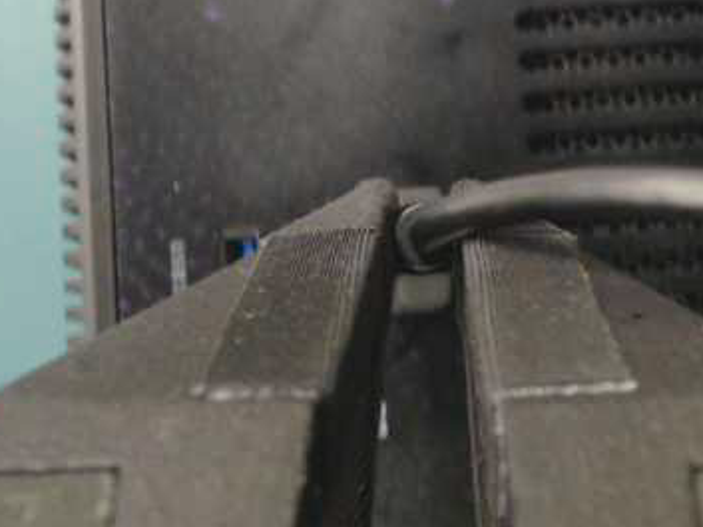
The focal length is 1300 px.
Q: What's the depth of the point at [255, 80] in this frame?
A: 7.5 in
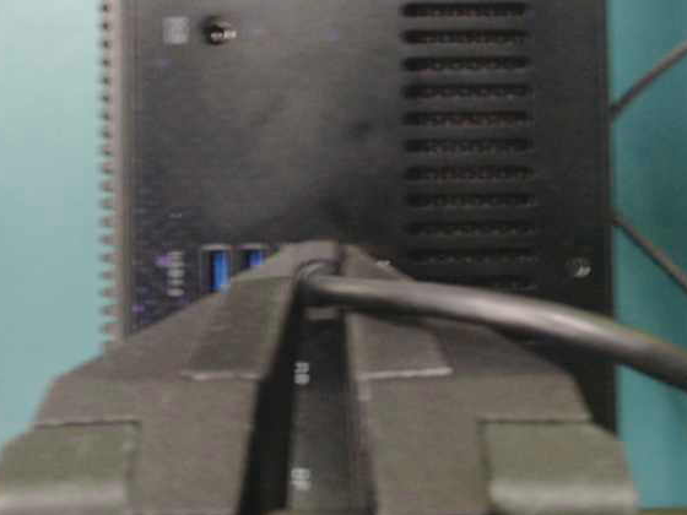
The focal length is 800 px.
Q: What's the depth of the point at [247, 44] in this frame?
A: 7.0 in
